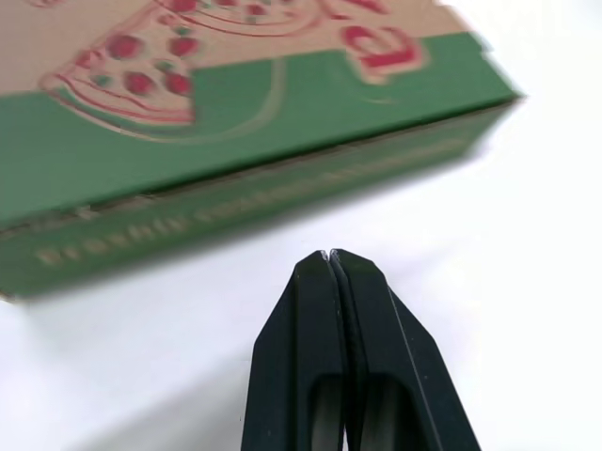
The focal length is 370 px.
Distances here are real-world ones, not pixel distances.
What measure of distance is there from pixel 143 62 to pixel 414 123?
0.331 ft

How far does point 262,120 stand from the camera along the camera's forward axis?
0.405 feet

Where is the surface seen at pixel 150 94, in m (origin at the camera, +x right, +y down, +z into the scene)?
(-0.050, -0.044, 0.121)

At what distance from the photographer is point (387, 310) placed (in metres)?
0.07

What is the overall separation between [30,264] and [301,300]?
9.3 cm

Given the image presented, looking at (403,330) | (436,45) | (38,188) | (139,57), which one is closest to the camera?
(403,330)

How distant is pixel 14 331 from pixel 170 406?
0.194 ft

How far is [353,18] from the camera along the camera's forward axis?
0.16m

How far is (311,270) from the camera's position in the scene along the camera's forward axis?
78 millimetres

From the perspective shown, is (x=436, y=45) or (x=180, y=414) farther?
(x=436, y=45)

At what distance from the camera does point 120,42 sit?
0.426ft

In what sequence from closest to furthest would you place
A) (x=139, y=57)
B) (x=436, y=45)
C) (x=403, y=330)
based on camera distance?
1. (x=403, y=330)
2. (x=139, y=57)
3. (x=436, y=45)

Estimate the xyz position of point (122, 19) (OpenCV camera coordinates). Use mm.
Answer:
(-66, -77, 135)

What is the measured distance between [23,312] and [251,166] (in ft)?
0.30

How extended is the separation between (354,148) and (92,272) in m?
0.10

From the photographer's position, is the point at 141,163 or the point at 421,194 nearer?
the point at 141,163

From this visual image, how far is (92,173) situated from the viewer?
10.4 cm

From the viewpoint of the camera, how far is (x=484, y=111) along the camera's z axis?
0.16 meters

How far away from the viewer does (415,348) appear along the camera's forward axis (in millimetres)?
63

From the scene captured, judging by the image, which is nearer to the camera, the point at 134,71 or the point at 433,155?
the point at 134,71

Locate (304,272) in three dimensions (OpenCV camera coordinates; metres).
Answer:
(0.000, 0.010, 0.077)

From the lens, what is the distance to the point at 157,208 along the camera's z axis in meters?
0.12

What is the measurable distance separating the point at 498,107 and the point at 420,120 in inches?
1.79
